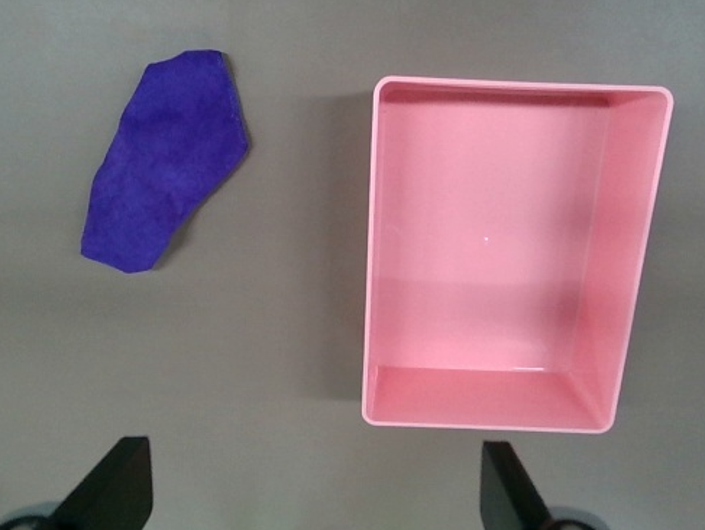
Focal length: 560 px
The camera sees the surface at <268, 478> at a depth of 69 cm.
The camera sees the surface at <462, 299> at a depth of 60 cm.
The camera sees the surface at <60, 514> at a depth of 12 cm.
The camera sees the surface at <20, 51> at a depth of 54 cm.
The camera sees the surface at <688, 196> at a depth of 56 cm.
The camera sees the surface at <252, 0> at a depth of 52 cm.
